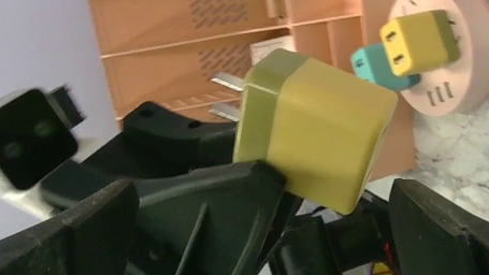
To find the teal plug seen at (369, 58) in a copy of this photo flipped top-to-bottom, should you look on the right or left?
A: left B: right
B
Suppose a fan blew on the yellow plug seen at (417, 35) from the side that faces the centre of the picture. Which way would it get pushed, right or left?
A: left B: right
B
